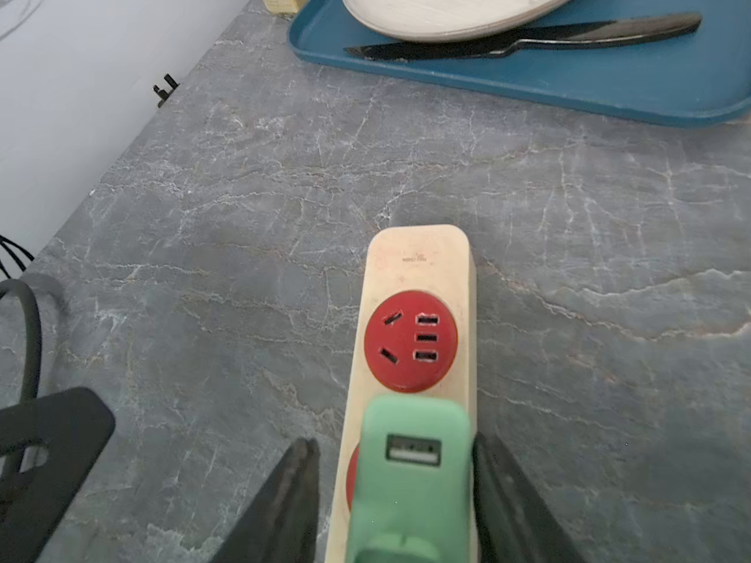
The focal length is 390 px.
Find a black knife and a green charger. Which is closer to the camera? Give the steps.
Black knife: at (543, 39), depth ~ 23.6 cm
Green charger: at (413, 495), depth ~ 8.3 cm
Depths: 8.3 < 23.6
Closer: green charger
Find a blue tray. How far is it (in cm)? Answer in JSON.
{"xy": [694, 85], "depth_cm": 19.8}
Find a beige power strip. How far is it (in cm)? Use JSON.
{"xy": [416, 260], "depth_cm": 16.7}
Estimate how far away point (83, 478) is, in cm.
10.0
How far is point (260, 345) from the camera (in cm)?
20.2
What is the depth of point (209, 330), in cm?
21.5
